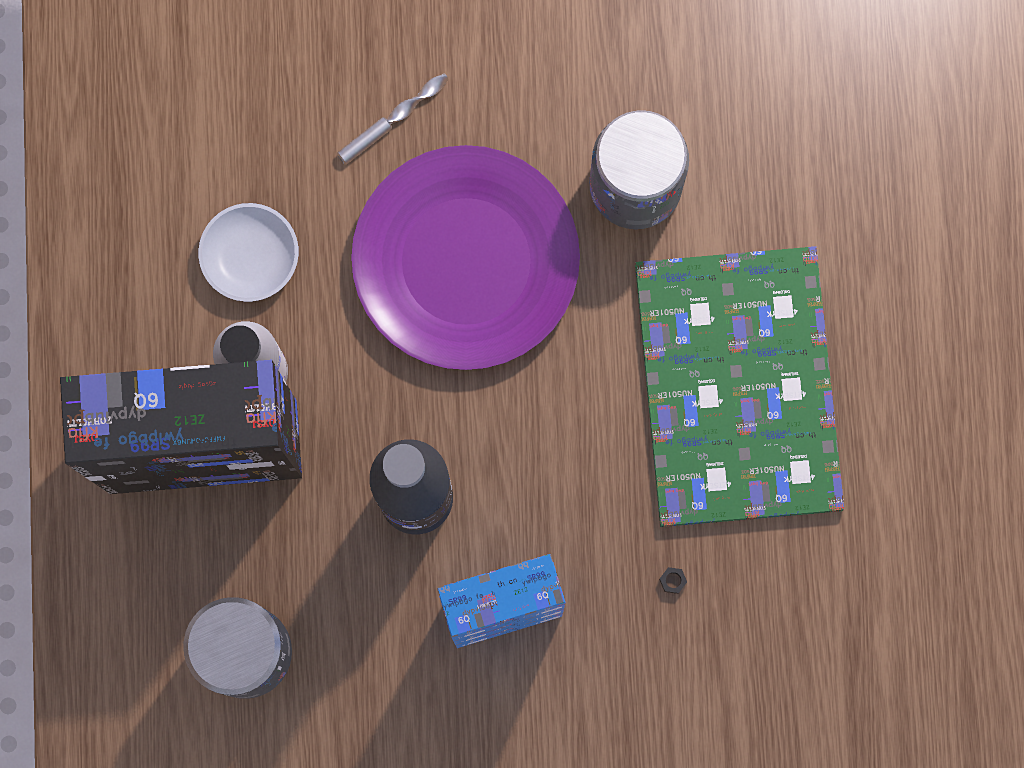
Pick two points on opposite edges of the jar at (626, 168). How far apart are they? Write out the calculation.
True size: about 7.5 cm
Edges: (591, 164), (686, 175)
Size in pixels = sqrt((686 - 591)^2 + (175 - 164)^2) = 96 px
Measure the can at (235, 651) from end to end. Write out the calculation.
True size: about 7.4 cm
Edges: (211, 690), (263, 608)
Size in pixels = sqrt((263 - 211)^2 + (690 - 608)^2) = 97 px
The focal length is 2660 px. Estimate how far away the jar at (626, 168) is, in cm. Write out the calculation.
Depth = focal length * true size / size in pixels = 2660 * 7.5 / 96 = 207.8 cm
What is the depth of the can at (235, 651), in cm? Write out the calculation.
Depth = focal length * true size / size in pixels = 2660 * 7.4 / 97 = 202.9 cm
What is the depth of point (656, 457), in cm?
213.7
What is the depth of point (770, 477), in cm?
213.4
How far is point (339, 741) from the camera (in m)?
2.119
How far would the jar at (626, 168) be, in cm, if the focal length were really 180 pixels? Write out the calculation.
Depth = focal length * true size / size in pixels = 180 * 7.5 / 96 = 14.1 cm
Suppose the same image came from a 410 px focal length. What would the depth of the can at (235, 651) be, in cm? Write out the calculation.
Depth = focal length * true size / size in pixels = 410 * 7.4 / 97 = 31.3 cm
